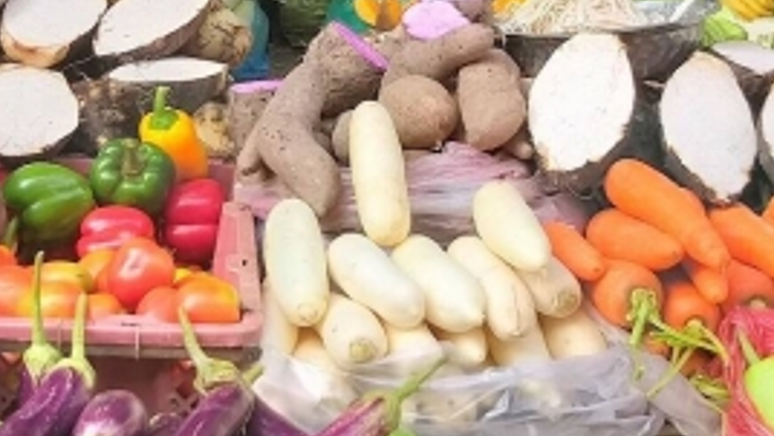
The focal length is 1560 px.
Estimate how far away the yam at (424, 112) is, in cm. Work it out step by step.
Edges: (379, 102), (456, 102)
Physical span ≈ 15.4 cm
Span in pixels = 456 − 379 = 77 px
Depth = focal length × physical span / span in pixels = 1560 × 15.4 / 77 = 312.0 cm
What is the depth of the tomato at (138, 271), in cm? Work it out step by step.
Edges: (105, 291), (168, 251)
Physical span ≈ 12.5 cm
Span in pixels = √((168 − 105)² + (291 − 251)²) = 75 px
Depth = focal length × physical span / span in pixels = 1560 × 12.5 / 75 = 260.0 cm
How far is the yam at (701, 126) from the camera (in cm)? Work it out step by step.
Edges: (696, 51), (725, 202)
Physical span ≈ 29.7 cm
Span in pixels = √((725 − 696)² + (202 − 51)²) = 154 px
Depth = focal length × physical span / span in pixels = 1560 × 29.7 / 154 = 300.9 cm
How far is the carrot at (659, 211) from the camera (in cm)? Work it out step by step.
Edges: (605, 173), (728, 255)
Physical span ≈ 26.5 cm
Span in pixels = √((728 − 605)² + (255 − 173)²) = 148 px
Depth = focal length × physical span / span in pixels = 1560 × 26.5 / 148 = 279.3 cm
